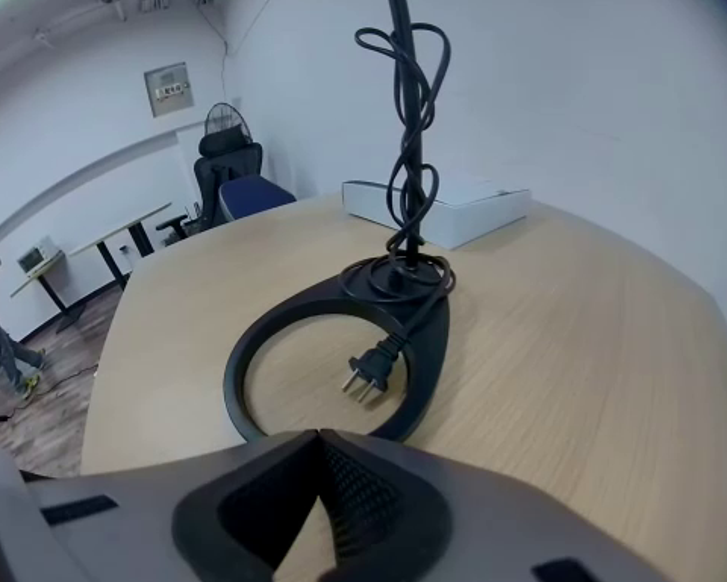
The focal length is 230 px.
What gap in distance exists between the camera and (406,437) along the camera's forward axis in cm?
11.0

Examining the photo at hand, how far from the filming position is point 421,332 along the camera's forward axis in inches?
6.24

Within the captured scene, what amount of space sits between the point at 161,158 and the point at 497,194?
3168mm

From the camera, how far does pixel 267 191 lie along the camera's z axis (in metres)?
1.013

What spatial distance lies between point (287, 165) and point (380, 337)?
6.902ft

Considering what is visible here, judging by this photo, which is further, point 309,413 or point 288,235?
point 288,235

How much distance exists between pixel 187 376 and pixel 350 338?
140 millimetres

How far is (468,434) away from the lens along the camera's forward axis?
0.374ft

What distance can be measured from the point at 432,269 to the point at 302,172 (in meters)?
1.804

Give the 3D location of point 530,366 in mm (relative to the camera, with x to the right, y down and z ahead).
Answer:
(128, 52, 152)

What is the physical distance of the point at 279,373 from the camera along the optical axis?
147 millimetres

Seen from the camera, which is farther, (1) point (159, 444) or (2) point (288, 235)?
(2) point (288, 235)

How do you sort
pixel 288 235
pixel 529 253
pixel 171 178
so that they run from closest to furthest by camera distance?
pixel 529 253 → pixel 288 235 → pixel 171 178

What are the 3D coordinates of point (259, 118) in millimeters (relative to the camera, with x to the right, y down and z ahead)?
(-930, -1716, 1845)

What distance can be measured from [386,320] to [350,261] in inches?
5.35

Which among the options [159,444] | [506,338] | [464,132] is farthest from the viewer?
[464,132]

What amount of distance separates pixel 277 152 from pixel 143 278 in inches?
78.86

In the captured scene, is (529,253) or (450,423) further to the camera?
(529,253)

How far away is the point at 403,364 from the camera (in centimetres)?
15.6

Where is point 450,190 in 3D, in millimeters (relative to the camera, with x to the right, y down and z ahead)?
(142, -163, 359)

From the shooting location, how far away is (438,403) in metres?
0.131

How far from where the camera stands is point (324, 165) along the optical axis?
56.41 inches

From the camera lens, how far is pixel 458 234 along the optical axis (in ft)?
1.006
